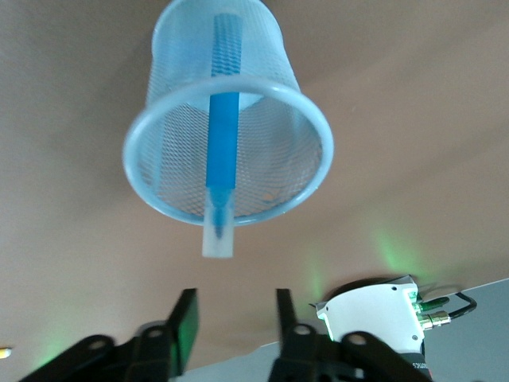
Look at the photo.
Sideways and up-down adjustment to point the claw at the blue marker @ [223, 152] (centimeters)? Roughly is fine. Spell it out. Answer: one centimetre to the left, then eight centimetres up
What's the camera depth reading for the blue marker @ [223, 152] (centimeters)? Roughly is fine. Spell it out. Answer: sixteen centimetres
